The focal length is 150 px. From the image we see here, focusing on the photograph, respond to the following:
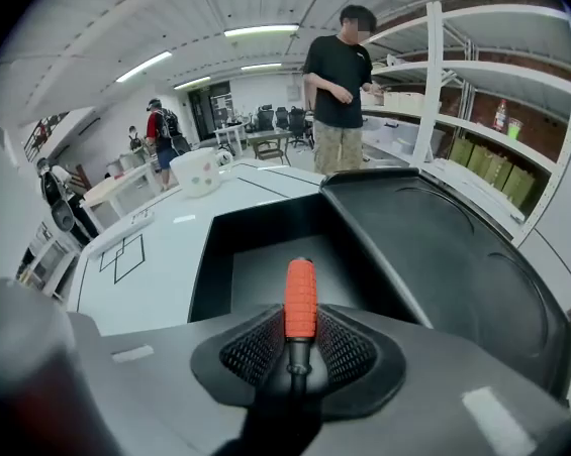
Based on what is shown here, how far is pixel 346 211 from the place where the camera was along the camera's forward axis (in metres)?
0.14

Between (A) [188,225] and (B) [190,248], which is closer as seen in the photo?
(B) [190,248]

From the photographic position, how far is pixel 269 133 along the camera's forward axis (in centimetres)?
199.0

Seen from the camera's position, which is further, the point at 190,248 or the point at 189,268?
the point at 190,248

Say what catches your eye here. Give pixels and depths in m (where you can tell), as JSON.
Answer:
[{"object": "screwdriver", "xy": [301, 302]}, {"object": "container", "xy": [262, 265], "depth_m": 0.187}, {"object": "person", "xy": [340, 76]}]

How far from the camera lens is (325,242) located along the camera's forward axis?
0.20 metres

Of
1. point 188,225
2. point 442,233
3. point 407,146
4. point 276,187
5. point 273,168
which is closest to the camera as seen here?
point 442,233

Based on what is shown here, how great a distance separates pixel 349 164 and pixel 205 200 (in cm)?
137.3

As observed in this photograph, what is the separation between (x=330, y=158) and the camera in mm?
1252

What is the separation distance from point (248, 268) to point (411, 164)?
1.60m

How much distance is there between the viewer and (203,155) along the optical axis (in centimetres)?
28.7

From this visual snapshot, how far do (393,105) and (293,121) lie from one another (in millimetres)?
3608

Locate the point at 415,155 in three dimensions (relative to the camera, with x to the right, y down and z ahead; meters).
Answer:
(1.134, -0.645, 0.999)

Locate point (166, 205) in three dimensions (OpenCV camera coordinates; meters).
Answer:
(-0.313, -0.058, 0.350)

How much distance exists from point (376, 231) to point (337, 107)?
1285 mm

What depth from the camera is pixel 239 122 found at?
3.72m

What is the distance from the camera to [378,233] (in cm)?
11.7

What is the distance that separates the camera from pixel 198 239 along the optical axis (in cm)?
24.8
